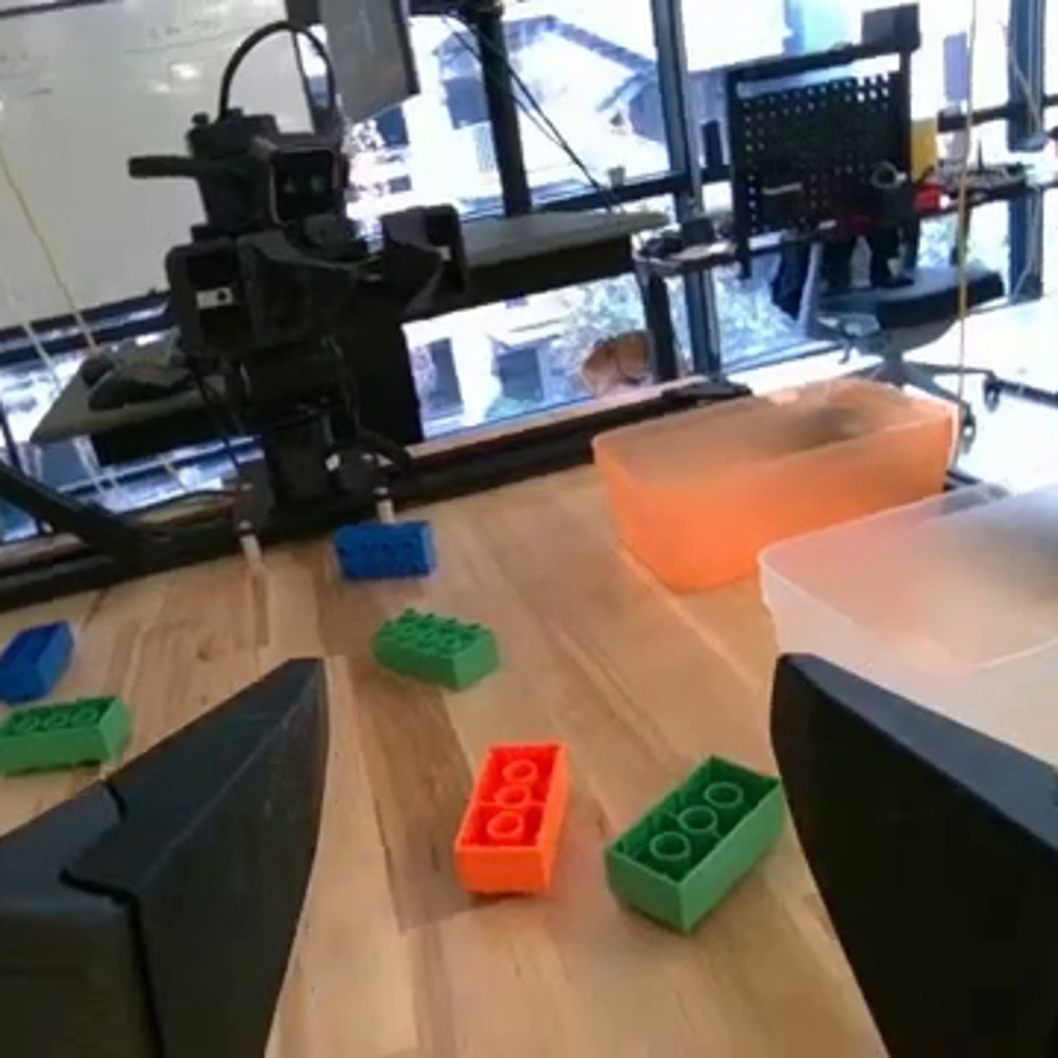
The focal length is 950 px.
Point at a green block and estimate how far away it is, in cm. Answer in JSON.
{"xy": [703, 836], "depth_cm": 32.4}
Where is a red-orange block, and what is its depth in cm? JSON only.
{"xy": [521, 794], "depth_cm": 36.6}
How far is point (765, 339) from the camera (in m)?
3.131
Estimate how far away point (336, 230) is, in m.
0.584
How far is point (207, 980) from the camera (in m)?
0.072
